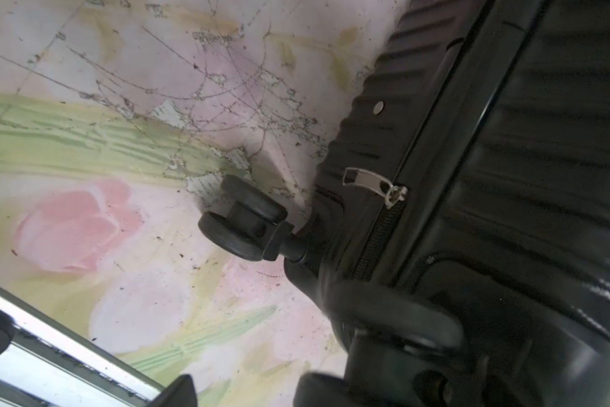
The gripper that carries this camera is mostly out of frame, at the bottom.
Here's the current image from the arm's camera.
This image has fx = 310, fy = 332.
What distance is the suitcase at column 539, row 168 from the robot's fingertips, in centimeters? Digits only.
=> 11.8
